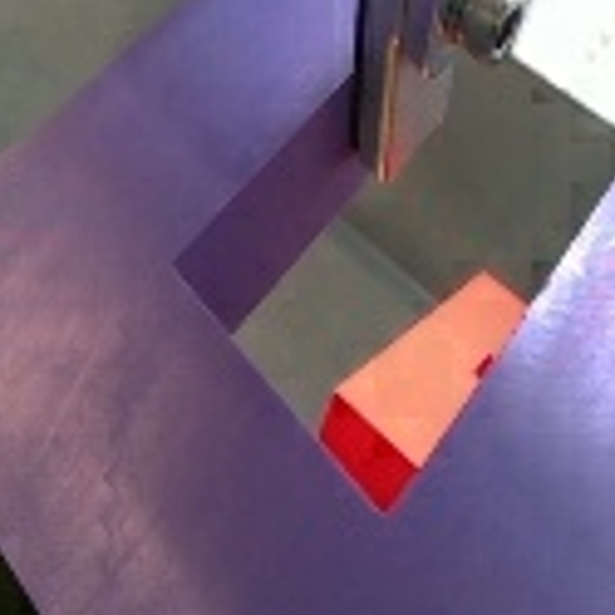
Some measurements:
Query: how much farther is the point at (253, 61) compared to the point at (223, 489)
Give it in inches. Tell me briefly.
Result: Depth difference is 1.7 inches.
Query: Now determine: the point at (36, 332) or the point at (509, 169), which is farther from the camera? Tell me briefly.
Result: The point at (509, 169), it's more distant.
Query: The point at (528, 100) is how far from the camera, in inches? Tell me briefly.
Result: I'd estimate 22.1 inches.
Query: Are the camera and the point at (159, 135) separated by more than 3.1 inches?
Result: yes
